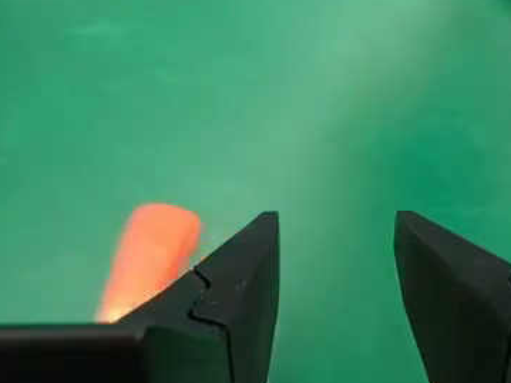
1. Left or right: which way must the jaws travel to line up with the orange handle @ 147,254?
left
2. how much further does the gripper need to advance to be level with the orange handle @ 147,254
1.4 in
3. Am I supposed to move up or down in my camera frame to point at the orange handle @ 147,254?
down
